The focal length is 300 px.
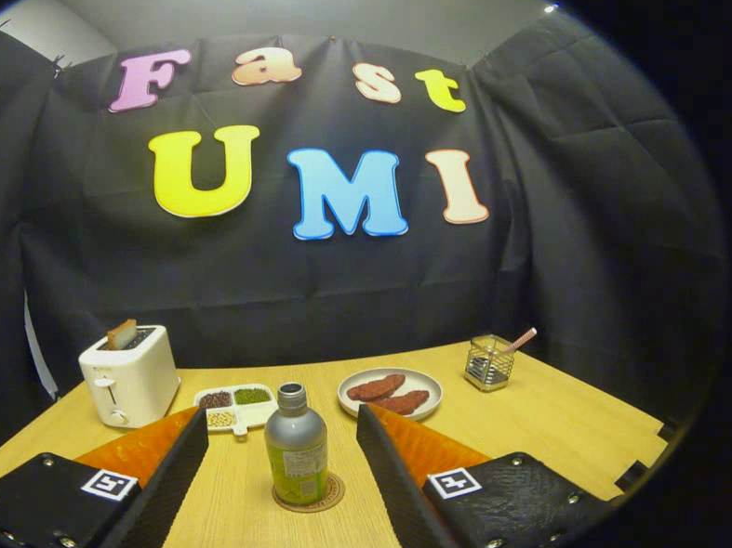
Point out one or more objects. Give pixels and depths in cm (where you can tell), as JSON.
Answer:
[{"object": "plate", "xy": [390, 392], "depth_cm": 51.0}, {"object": "clear glass cup", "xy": [488, 362]}, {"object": "coaster", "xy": [335, 492], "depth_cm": 24.4}, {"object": "bottle", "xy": [296, 445], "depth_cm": 20.9}, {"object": "table", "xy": [546, 429]}, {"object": "white toaster", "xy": [129, 375], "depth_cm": 32.5}]

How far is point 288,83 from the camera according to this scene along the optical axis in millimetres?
719

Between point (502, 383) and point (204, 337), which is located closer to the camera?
point (502, 383)

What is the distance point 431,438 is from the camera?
103mm

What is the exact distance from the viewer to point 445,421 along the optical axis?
0.422 m

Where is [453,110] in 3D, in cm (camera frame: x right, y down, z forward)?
(37.4, -67.7, 91.7)

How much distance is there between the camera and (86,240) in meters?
0.544

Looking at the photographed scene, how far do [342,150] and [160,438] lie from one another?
0.848m

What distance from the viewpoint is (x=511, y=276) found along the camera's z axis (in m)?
0.992

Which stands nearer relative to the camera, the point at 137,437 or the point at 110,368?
the point at 137,437

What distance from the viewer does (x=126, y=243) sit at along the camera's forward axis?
0.594m

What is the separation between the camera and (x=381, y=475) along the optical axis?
94 millimetres

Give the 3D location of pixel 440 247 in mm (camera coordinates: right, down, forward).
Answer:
(230, -92, 894)

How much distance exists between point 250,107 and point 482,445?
1.024 metres

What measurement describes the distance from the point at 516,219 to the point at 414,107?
1.850ft

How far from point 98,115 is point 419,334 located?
1.296 metres

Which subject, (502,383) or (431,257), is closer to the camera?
(502,383)

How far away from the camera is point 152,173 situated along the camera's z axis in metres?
0.607
